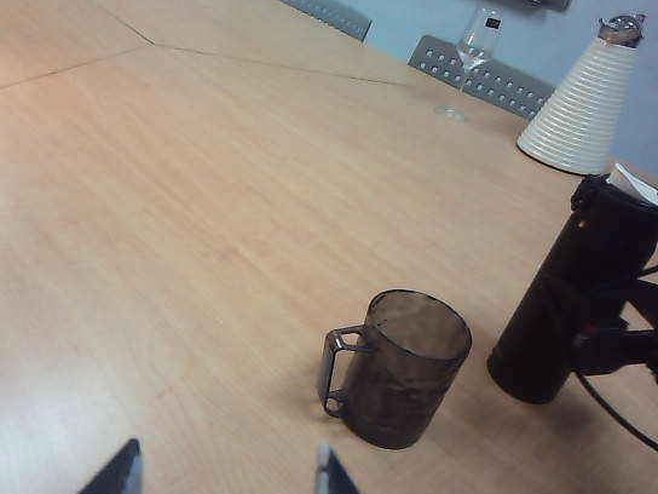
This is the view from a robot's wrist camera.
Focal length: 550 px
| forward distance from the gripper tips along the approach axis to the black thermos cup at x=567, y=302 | 21.7cm |
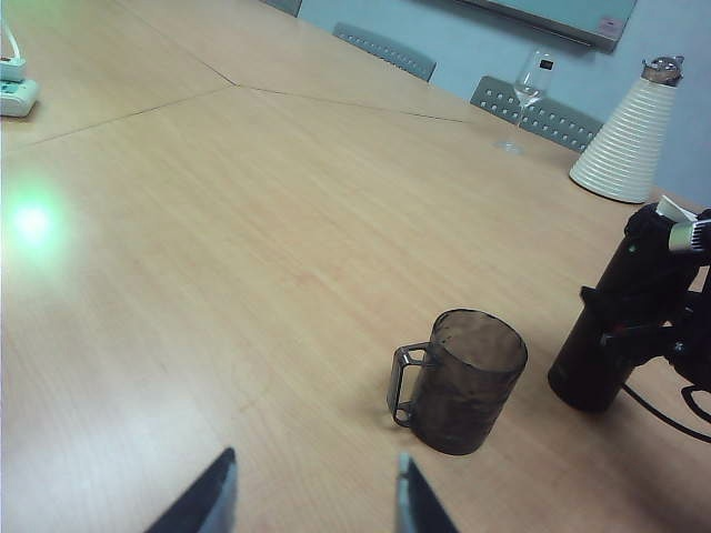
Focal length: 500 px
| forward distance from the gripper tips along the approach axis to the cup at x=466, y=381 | 14.3cm |
